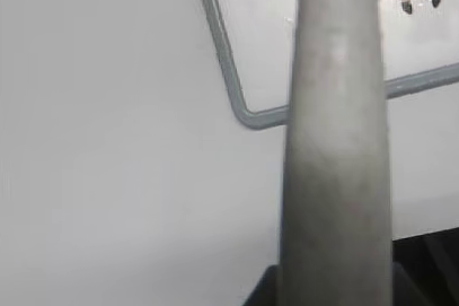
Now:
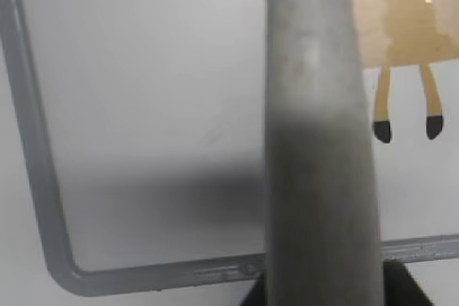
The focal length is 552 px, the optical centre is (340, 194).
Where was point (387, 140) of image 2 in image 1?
[410, 12]
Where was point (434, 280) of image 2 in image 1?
[449, 96]
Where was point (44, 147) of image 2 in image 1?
[225, 41]
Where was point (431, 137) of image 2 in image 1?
[435, 7]
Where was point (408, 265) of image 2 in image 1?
[432, 90]
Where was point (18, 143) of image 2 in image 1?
[208, 44]
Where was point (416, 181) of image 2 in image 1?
[430, 33]
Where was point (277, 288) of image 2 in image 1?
on the gripper
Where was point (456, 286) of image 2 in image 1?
out of view
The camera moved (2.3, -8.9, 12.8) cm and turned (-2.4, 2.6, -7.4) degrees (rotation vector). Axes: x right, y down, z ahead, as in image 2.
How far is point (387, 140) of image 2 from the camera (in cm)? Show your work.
Same point in image 1: (410, 12)
Lens distortion: small
With the camera's turn undone = (410, 12) rotated by (2.4, -2.6, 7.4) degrees = (410, -4)
Parallax in y = -4 - 140 = -144 px
Pixels from centre = -4 - 194 = -198 px
Depth = (focal length * move down - pixels from centre * move ahead) / parallax = (552 * (-8.9) - (-198) * 12.8) / (-144) = (-4912.8 - (-2534.4)) / (-144) = -2378.4 / (-144) = 16.5 cm
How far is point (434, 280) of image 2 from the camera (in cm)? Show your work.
Same point in image 1: (449, 96)
Lens distortion: small
With the camera's turn undone = (449, 96) rotated by (2.4, -2.6, 7.4) degrees = (437, 86)
Parallax in y = 86 - 280 = -194 px
Pixels from centre = 86 - 194 = -108 px
Depth = (focal length * move down - pixels from centre * move ahead) / parallax = (552 * (-8.9) - (-108) * 12.8) / (-194) = (-4912.8 - (-1382.4)) / (-194) = -3530.4 / (-194) = 18.2 cm
